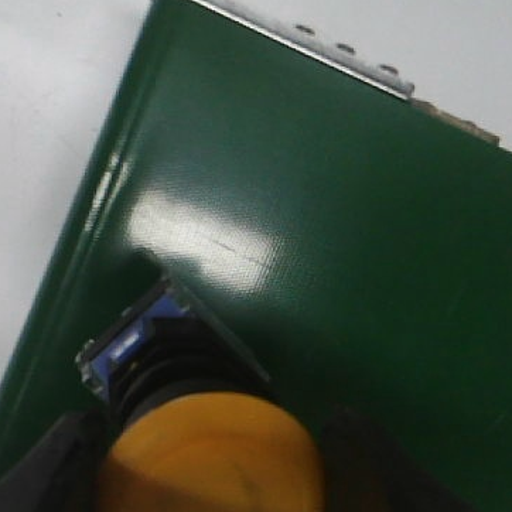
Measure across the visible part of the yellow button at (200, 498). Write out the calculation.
Actual size: about 3.7 cm
Edges: (98, 498), (323, 498)
Size in the image = 323 - 98 = 225 px
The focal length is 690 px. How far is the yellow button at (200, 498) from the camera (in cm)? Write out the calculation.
Distance from the camera = focal length * actual size / size in the image = 690 * 3.7 / 225 = 11.3 cm
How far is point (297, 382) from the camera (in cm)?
21.1
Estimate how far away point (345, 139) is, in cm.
20.2
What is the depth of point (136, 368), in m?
0.15
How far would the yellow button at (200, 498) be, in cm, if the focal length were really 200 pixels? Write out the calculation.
Distance from the camera = focal length * actual size / size in the image = 200 * 3.7 / 225 = 3.3 cm
